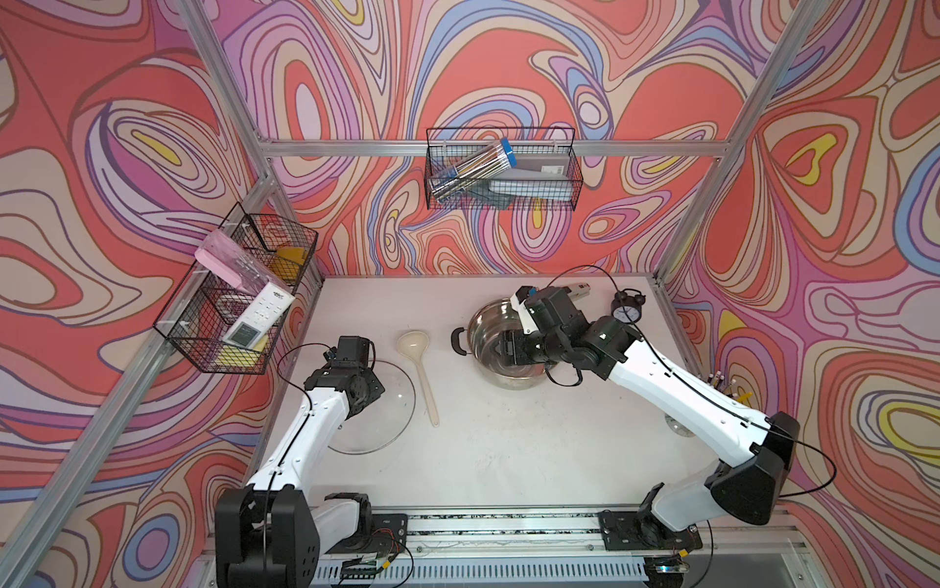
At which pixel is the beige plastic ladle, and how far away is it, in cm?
(432, 406), 92.2 cm
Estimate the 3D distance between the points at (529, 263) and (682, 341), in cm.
53.1
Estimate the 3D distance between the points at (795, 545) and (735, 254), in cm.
65.0
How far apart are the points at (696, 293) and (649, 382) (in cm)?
76.4
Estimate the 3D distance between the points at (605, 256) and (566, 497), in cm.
77.0
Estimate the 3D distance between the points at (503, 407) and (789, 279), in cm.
69.3
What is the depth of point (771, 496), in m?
0.401
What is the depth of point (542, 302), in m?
0.557
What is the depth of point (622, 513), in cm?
76.3
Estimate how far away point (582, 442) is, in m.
0.875
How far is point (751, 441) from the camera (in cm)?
41.7
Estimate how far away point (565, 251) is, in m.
1.193
